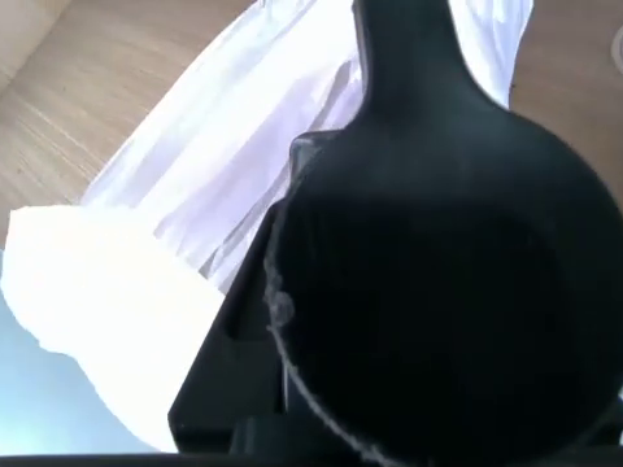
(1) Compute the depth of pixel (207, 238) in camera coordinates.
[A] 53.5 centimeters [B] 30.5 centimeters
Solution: [B] 30.5 centimeters
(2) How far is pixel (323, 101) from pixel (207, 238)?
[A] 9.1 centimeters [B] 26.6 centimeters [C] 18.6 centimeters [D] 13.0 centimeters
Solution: [D] 13.0 centimeters
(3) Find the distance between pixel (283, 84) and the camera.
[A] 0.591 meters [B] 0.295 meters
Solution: [B] 0.295 meters
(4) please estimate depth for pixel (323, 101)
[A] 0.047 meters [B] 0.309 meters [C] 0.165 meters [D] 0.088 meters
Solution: [B] 0.309 meters
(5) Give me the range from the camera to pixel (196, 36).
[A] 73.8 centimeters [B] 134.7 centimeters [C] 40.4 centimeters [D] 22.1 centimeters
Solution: [C] 40.4 centimeters
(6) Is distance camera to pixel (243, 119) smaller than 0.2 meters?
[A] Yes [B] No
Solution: [B] No
